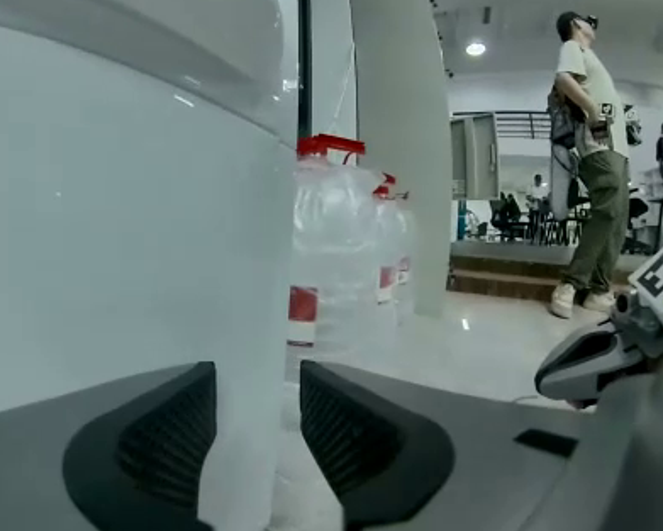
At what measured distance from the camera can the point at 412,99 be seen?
1038 millimetres

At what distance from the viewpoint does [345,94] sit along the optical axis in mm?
1134

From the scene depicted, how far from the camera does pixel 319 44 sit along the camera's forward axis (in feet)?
3.699

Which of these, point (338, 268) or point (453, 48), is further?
point (453, 48)

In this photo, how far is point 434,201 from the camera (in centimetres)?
108.1

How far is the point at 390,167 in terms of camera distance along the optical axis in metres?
1.122

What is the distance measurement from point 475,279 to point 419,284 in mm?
745

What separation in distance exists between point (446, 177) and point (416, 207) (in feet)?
0.594

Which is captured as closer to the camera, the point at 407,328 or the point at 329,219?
the point at 329,219

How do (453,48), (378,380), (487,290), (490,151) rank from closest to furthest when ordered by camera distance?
(378,380), (490,151), (487,290), (453,48)

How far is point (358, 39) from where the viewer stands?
1062 mm

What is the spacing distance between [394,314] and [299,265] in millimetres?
499

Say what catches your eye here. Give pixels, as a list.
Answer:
- person (585,172)

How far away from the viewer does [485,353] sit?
74.6 cm

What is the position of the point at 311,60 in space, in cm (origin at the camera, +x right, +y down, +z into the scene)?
(-4.9, -111.6, 116.1)

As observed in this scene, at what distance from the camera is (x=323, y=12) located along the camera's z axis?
42.71 inches

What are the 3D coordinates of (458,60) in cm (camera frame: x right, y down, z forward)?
(261.5, -363.1, 391.5)

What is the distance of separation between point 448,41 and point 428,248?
4.953 m
